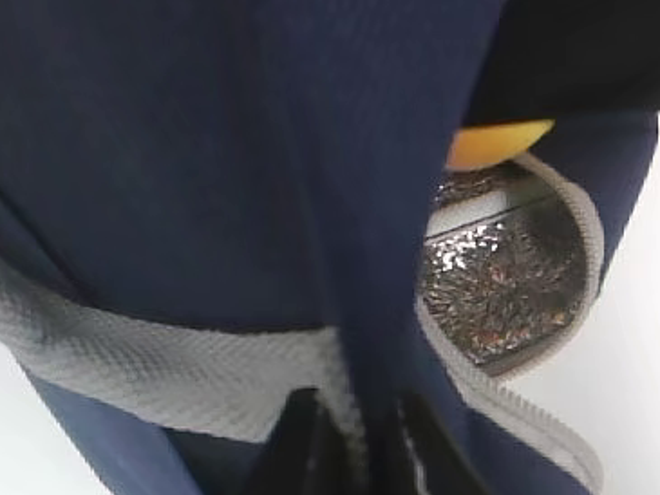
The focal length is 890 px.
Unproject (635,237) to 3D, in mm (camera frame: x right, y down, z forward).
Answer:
(120, -4, 351)

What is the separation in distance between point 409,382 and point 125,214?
0.05 meters

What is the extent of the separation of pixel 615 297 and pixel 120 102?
0.27 m

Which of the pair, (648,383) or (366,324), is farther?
(648,383)

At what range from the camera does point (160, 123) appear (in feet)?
0.39

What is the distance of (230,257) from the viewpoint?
12.2 cm

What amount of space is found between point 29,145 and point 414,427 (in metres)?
0.07

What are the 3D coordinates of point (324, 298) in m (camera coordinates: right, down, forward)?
(-0.001, 0.007, 0.115)

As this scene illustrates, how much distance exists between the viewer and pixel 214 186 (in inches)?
4.71

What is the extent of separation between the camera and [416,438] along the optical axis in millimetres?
101

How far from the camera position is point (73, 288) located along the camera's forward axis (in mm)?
144

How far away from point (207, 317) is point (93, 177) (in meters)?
0.03

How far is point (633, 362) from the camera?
0.36 metres

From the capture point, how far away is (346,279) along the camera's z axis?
11.4cm

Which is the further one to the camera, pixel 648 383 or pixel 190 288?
pixel 648 383

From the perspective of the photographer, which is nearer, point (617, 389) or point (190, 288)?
point (190, 288)

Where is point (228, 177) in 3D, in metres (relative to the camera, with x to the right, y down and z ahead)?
(-0.014, -0.009, 0.118)

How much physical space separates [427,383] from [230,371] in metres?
0.03

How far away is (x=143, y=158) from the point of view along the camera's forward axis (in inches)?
4.85

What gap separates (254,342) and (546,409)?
250 mm

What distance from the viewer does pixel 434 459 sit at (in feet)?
0.32
